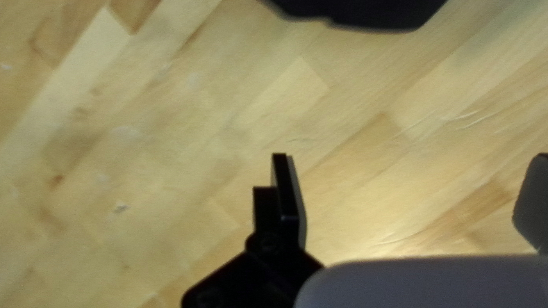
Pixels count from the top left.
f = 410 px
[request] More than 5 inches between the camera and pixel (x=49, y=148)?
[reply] yes
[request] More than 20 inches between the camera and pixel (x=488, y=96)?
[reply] no
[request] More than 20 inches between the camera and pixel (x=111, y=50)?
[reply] no
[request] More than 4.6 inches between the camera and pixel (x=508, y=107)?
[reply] yes
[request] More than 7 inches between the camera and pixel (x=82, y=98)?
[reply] yes
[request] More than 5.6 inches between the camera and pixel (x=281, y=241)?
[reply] no
